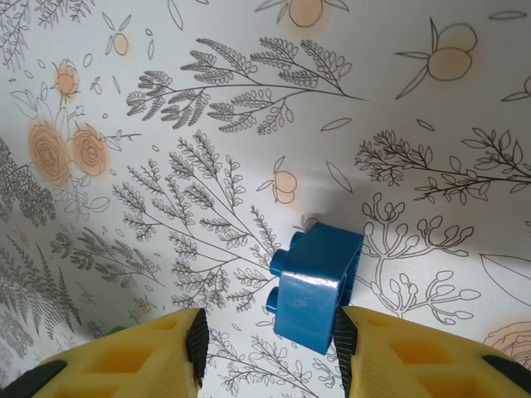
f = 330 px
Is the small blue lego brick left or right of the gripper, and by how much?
Right by 0.014 metres.
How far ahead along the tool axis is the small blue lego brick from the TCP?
0.010 metres.
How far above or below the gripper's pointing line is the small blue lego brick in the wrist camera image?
Up by 0.010 metres.
